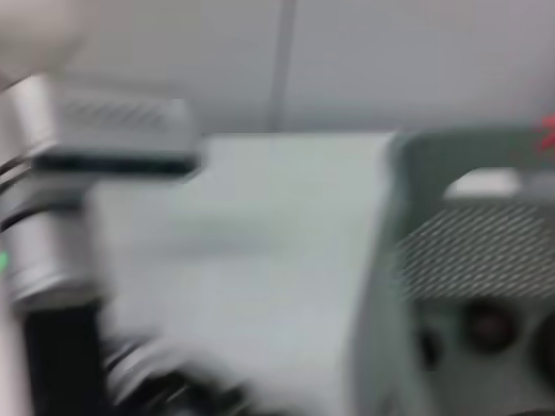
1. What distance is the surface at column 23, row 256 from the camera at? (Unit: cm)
31.2 cm
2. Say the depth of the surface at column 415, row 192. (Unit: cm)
46.2 cm
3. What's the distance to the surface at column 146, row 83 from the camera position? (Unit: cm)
72.4 cm
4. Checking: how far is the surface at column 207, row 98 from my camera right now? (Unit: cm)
74.3 cm
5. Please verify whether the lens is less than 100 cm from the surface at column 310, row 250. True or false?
true
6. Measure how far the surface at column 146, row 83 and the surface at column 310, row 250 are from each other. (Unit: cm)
27.3 cm
